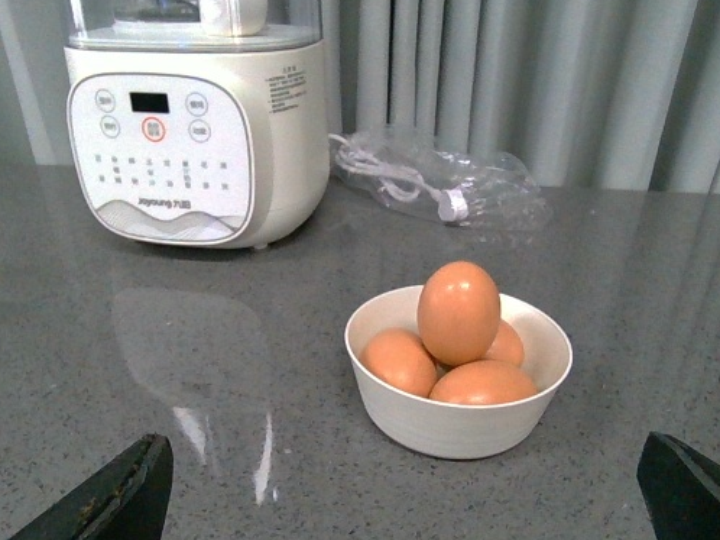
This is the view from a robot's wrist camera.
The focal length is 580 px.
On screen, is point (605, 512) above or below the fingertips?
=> Point (605, 512) appears below the fingertips in the image.
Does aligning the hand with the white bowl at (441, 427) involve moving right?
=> yep
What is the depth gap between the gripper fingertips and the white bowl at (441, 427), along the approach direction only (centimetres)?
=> 13.4 cm.
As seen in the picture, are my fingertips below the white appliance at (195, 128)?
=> Yep.
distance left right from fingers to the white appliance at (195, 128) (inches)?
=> 4.8 in left, approximately.
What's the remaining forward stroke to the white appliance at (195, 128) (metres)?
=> 0.363 m forward.
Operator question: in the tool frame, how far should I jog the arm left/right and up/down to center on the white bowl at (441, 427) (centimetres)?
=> Shift 3.6 cm right and 11.0 cm down.
